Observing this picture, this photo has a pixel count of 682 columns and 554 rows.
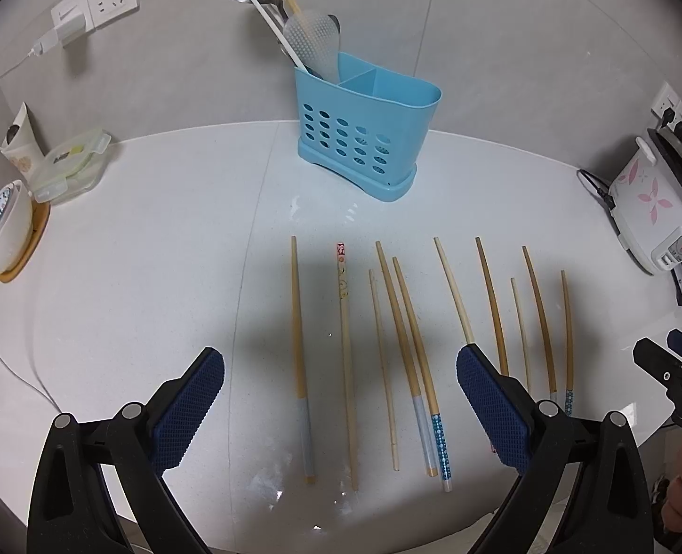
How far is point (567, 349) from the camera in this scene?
0.264m

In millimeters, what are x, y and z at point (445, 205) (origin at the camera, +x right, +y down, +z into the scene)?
(133, -91, 345)

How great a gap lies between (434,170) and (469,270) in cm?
16.0

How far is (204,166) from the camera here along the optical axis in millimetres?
355

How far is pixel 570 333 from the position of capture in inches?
10.77

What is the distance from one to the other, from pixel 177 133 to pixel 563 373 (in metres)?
0.660

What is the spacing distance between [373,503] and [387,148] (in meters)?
0.339

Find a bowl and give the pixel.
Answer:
[1, 231]

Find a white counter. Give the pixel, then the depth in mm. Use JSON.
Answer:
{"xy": [154, 255], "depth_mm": 288}

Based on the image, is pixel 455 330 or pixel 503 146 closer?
pixel 455 330

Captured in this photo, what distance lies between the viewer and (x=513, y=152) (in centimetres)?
42.3

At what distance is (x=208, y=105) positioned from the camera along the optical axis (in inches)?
14.27

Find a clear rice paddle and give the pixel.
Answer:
(312, 41)

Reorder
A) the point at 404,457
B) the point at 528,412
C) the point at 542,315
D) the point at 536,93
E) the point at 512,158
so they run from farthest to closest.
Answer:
the point at 512,158 > the point at 536,93 > the point at 542,315 > the point at 404,457 > the point at 528,412

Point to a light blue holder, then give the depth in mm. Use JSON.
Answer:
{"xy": [365, 125], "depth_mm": 265}

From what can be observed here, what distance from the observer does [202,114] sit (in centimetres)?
37.6

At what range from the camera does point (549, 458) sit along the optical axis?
1.74 inches

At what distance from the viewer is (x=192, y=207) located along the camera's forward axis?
321 millimetres

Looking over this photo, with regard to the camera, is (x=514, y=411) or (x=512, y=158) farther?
(x=512, y=158)

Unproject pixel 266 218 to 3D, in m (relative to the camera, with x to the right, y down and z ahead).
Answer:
(-0.084, -0.066, 0.318)

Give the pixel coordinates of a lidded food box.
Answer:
(71,165)

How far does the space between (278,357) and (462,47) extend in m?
0.447

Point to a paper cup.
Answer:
(20, 140)
